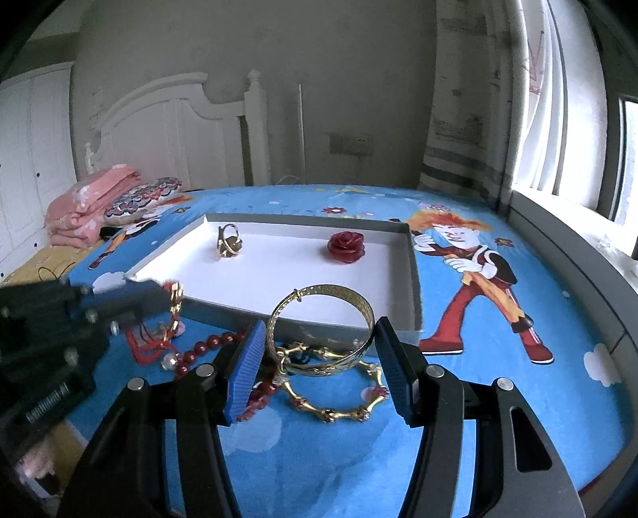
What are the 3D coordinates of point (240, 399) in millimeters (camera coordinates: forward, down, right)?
(78, 51, -30)

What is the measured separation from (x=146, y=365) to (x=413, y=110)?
41.90 inches

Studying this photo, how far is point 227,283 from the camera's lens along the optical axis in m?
0.249

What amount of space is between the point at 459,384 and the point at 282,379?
0.106 meters

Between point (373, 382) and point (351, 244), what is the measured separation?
0.498 feet

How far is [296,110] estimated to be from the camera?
0.865m

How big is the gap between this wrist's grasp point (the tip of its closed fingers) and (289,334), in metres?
0.050

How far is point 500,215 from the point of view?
0.411 meters

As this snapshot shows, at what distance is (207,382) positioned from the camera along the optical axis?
0.071 meters

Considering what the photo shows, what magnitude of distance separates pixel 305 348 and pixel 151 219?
0.487 meters

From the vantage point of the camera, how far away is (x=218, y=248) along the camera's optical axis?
277 millimetres

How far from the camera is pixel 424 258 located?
10.99 inches

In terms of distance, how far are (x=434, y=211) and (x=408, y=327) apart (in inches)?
12.18

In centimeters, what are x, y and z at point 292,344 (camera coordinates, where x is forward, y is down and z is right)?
(17.1, 5.8, -2.0)

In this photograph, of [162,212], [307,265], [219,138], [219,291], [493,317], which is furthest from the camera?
[219,138]

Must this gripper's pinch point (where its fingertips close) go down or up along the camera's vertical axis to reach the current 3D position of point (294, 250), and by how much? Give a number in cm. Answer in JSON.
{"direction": "up", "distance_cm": 5.3}

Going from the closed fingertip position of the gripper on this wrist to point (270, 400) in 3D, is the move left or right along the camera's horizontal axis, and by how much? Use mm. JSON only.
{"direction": "left", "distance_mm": 34}

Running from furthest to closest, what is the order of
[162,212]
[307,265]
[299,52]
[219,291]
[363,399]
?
[299,52] → [162,212] → [307,265] → [219,291] → [363,399]

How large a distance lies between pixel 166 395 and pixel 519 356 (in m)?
0.241

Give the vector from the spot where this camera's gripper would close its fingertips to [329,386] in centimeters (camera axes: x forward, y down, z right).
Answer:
(2.1, 4.6, 0.5)

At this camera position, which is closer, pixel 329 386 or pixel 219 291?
pixel 329 386

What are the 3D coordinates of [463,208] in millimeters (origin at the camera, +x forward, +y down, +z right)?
(439, -114, 296)

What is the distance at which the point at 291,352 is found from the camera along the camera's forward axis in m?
0.160

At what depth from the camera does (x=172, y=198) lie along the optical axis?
559 mm

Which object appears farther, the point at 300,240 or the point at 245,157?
the point at 245,157

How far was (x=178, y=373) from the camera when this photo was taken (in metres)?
0.150

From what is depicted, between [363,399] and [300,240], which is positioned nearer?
[363,399]
